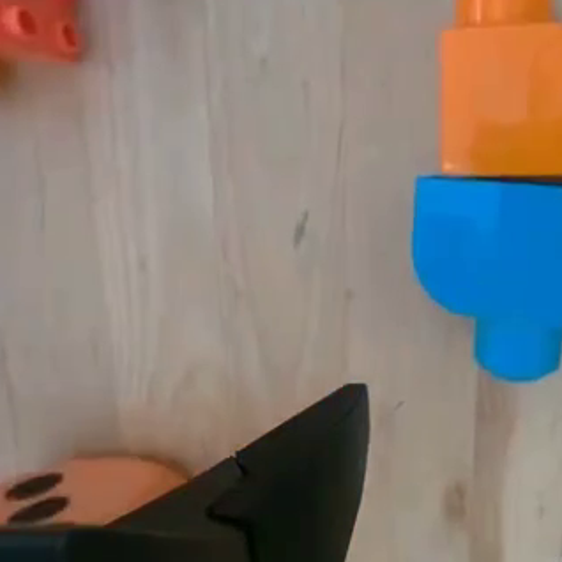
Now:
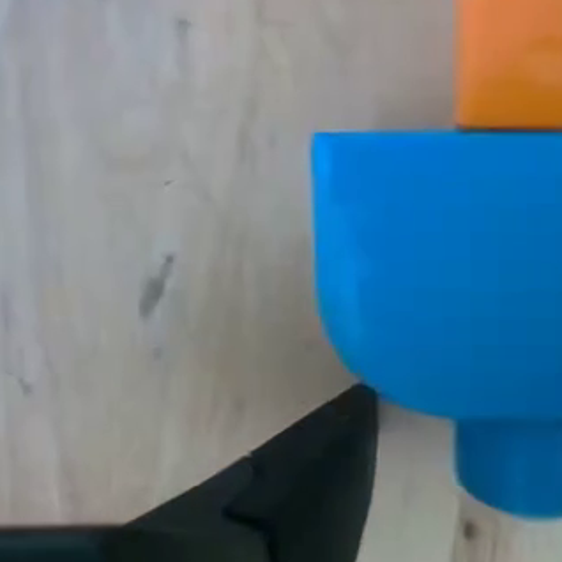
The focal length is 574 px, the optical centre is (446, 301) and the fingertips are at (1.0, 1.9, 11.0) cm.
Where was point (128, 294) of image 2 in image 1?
[285, 234]
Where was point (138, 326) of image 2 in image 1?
[292, 252]
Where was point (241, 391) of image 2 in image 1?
[349, 288]
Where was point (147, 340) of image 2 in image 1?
[297, 260]
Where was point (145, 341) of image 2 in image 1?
[296, 261]
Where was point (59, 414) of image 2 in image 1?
[254, 308]
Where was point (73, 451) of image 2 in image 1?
[263, 329]
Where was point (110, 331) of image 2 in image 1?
[278, 256]
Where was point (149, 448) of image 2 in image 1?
[302, 325]
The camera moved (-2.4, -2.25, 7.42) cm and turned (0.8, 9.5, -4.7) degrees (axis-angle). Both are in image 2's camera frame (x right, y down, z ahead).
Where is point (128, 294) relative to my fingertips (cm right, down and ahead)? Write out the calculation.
In image 1: (285, 234)
Lens distortion: small
Without the rotation = (285, 234) rotated by (-0.8, -9.5, 4.7) degrees = (183, 220)
Shift in y = 220 − 294 = -74 px
Pixels from centre = 220 − 301 = -81 px
Depth = (focal length × move down − pixels from centre × move ahead) ÷ shift = (574 × (-2.25) − (-81) × 7.42) ÷ (-74) = (-1291.5 − (-601.02)) ÷ (-74) = -690.48 ÷ (-74) = 9.3 cm
Right of the camera = (x − centre x) × depth ÷ focal length = (128 − 446) × 9.3 ÷ 574 = -5.2 cm
Down from the camera = (y − centre y) × depth ÷ focal length = (294 − 301) × 9.3 ÷ 574 = -0.1 cm
Offset = (right, down, depth) − fingertips = (-5.2, -0.1, 9.3) − (1.0, 1.9, 11.0) = (-6.2, -2.0, -1.7) cm
If I closed now, would that point be between the fingertips? no
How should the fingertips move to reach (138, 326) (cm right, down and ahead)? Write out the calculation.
In image 1: (292, 252)
Lens distortion: small
Without the rotation = (292, 252) rotated by (-0.8, -9.5, 4.7) degrees = (189, 240)
Shift in y = 240 − 326 = -86 px
Pixels from centre = 240 − 301 = -61 px
Depth = (focal length × move down − pixels from centre × move ahead) ÷ shift = (574 × (-2.25) − (-61) × 7.42) ÷ (-86) = (-1291.5 − (-452.62)) ÷ (-86) = -838.88 ÷ (-86) = 9.8 cm
Right of the camera = (x − centre x) × depth ÷ focal length = (138 − 446) × 9.8 ÷ 574 = -5.3 cm
Down from the camera = (y − centre y) × depth ÷ focal length = (326 − 301) × 9.8 ÷ 574 = 0.4 cm
Offset = (right, down, depth) − fingertips = (-5.3, 0.4, 9.8) − (1.0, 1.9, 11.0) = (-6.3, -1.5, -1.2) cm
If I closed now, would that point be between the fingertips? no
